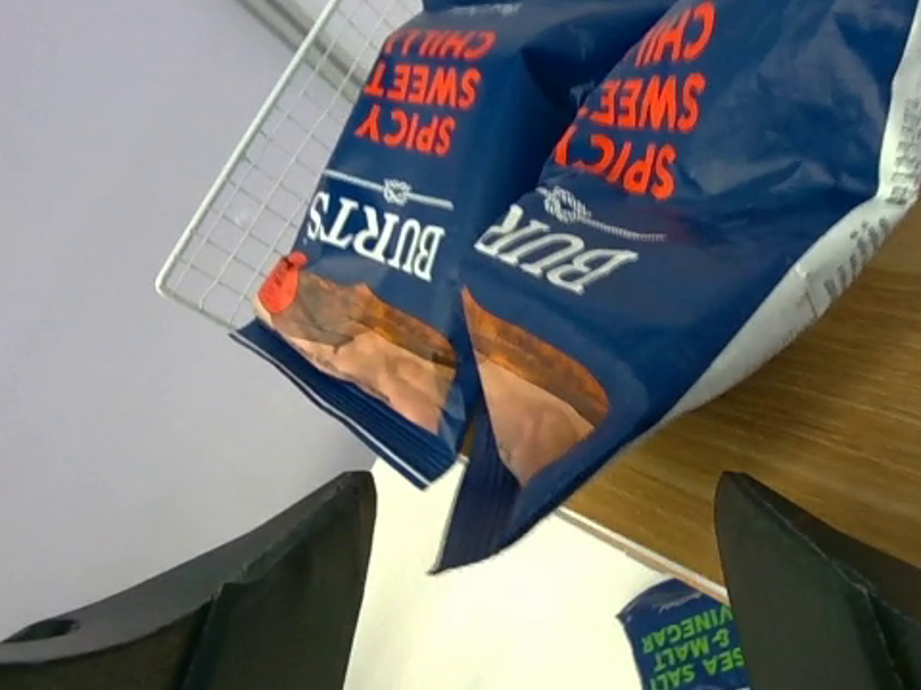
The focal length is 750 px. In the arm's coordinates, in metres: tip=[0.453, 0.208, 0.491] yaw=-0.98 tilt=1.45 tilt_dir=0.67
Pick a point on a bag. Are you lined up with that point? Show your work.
Bag: at (472, 92)
Going straight down, the gripper lands at: (553, 492)
Offset right in the picture ≈ -0.031 m
Offset up in the picture ≈ 0.151 m
Picture right, in the arm's axes = (cos(yaw), sin(yaw)) = (cos(-0.98), sin(-0.98)) = (0.557, -0.830)
Picture up, in the arm's axes = (-sin(yaw), cos(yaw)) = (0.830, 0.557)
Move = offset right × picture right + offset up × picture up = -0.031 × (0.557, -0.830) + 0.151 × (0.830, 0.557) = (0.108, 0.110) m
New position = tip + move = (0.453, 0.208) + (0.108, 0.110) = (0.561, 0.318) m
Length of the move = √(0.108² + 0.110²) = 0.154 m
Lined up (within 0.02 m)? 0.154 ≥ 0.02, so no
